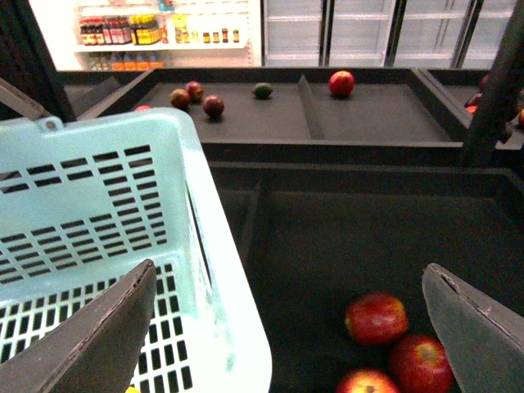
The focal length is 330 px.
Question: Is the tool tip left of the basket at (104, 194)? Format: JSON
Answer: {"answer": false}

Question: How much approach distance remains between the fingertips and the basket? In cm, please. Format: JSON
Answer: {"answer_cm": 22.0}

